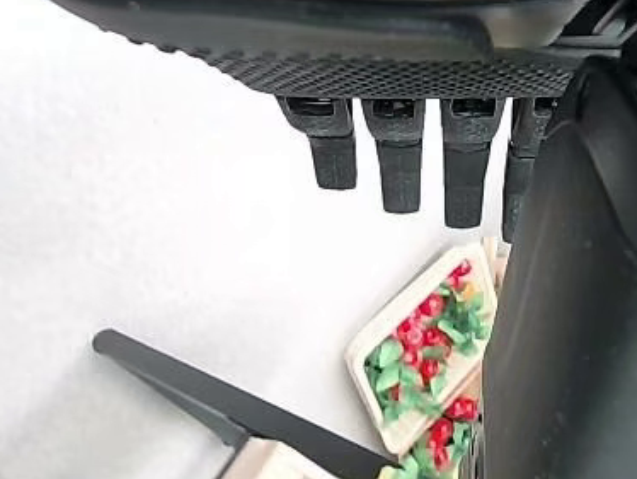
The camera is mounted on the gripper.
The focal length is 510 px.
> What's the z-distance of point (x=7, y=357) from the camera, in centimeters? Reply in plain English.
From where the picture was taken, point (x=7, y=357) is about 60.3 cm away.
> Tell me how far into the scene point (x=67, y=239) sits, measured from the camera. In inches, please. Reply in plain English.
The distance from the camera to point (x=67, y=239) is 24.6 in.
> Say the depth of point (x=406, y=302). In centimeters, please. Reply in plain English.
Point (x=406, y=302) has a depth from the camera of 99.4 cm.
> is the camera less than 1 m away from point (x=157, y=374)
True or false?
true
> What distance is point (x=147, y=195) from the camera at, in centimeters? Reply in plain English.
Looking through the camera, point (x=147, y=195) is about 67.4 cm away.
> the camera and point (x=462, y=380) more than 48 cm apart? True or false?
true
